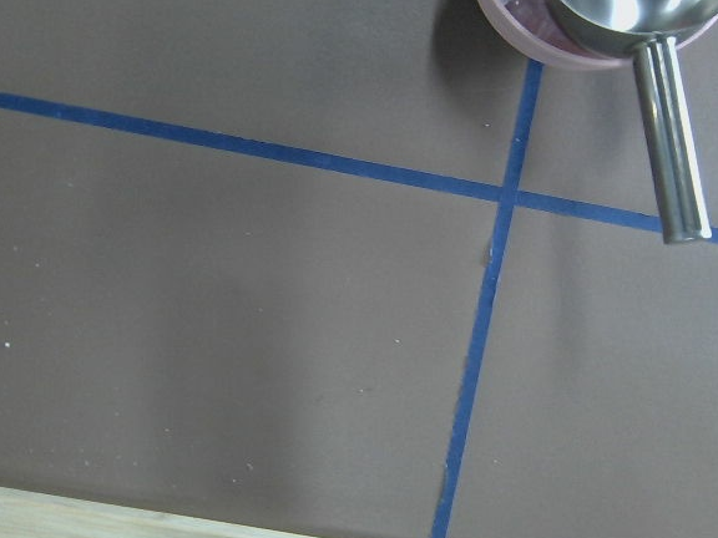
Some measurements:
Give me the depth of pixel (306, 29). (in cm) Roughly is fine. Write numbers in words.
thirty-seven centimetres
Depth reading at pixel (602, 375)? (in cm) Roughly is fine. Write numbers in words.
thirty-eight centimetres
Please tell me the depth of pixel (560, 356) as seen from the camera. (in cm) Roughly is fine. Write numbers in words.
thirty-eight centimetres
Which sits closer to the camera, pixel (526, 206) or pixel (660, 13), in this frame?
pixel (660, 13)
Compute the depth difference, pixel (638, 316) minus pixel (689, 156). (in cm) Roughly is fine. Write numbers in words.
twelve centimetres
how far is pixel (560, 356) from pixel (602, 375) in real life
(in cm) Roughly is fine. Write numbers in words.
three centimetres
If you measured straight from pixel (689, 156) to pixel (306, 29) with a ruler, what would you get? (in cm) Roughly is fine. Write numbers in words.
twenty-four centimetres
